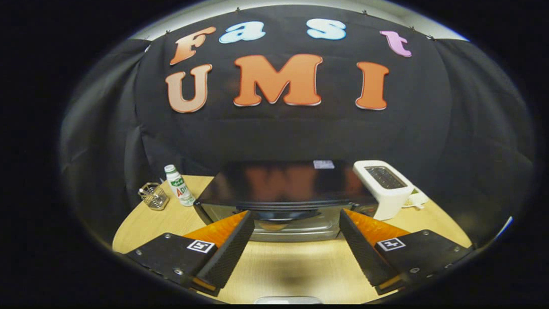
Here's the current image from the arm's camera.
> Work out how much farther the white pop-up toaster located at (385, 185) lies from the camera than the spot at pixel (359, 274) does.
Close to 12.0 cm.
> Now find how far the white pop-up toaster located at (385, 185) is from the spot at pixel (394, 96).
Just about 59.8 cm.
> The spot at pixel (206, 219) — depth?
I'd say 30.0 cm.
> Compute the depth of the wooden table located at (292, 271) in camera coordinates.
The camera is 26.7 cm from the wooden table located at (292, 271).
